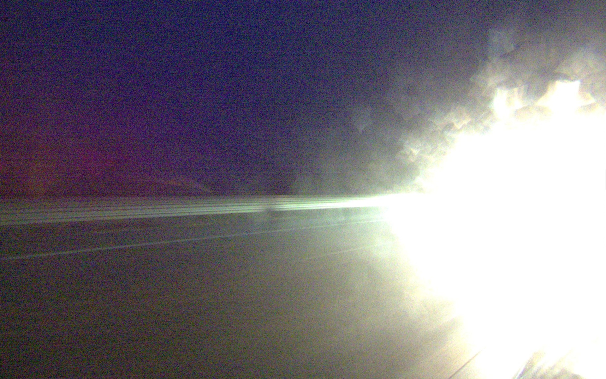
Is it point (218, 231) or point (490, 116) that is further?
point (218, 231)

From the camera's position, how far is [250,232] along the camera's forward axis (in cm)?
1018

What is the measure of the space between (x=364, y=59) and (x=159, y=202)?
11.7 metres

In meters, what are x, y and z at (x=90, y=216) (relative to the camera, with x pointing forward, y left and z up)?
(10.19, 6.78, -0.95)

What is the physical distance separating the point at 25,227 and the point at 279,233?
7.43 m

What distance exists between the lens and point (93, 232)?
1019 cm

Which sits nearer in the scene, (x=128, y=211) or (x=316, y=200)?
(x=128, y=211)

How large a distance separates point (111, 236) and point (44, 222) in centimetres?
185

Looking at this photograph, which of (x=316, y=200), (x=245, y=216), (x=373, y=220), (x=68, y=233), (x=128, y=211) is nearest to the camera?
(x=68, y=233)

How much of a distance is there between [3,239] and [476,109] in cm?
1192

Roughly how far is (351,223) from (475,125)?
10434 millimetres

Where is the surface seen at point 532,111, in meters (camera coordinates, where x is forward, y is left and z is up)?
(2.59, -1.94, 0.59)

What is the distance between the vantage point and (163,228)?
11524 millimetres

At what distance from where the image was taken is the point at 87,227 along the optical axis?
10183 mm

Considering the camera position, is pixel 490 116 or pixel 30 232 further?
pixel 30 232

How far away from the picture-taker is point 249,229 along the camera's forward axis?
35.8 feet

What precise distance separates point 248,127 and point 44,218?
10216 millimetres

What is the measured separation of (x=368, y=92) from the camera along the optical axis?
3.62 feet

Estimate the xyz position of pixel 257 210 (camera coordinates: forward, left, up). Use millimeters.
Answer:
(14355, 1926, -1101)

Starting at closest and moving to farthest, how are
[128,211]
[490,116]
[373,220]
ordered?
[490,116], [128,211], [373,220]

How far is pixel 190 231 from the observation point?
1039cm

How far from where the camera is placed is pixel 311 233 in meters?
9.89

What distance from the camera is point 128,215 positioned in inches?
428
